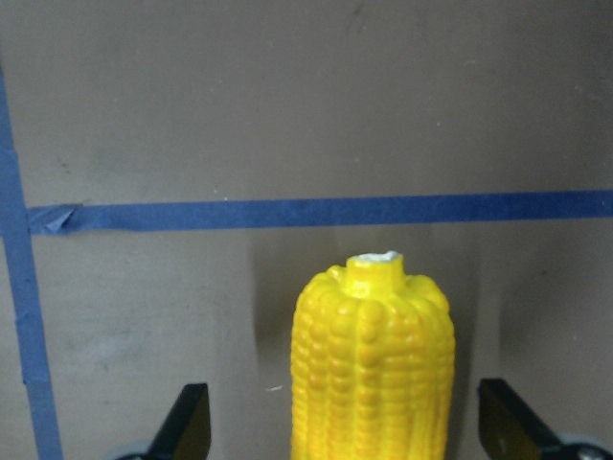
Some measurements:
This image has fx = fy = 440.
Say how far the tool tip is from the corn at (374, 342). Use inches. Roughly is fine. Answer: 2
